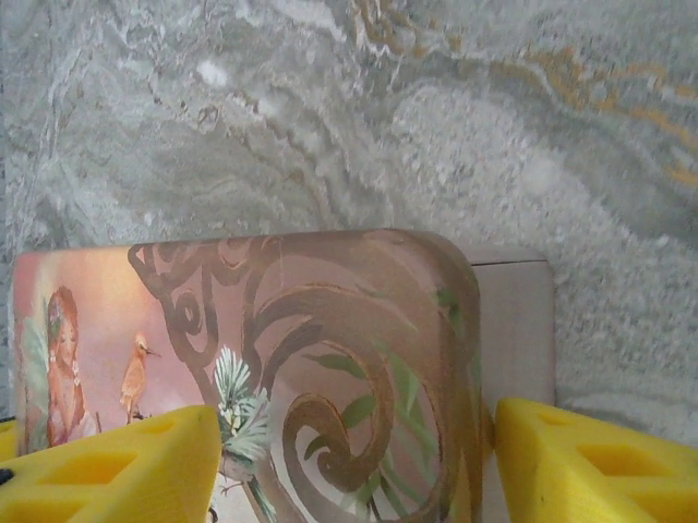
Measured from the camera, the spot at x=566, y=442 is 70 millimetres away.
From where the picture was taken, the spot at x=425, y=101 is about 164 millimetres away.
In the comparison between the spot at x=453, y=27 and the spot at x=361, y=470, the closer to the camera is the spot at x=361, y=470.
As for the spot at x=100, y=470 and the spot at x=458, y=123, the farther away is the spot at x=458, y=123.
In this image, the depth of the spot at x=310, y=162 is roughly 202 millimetres.
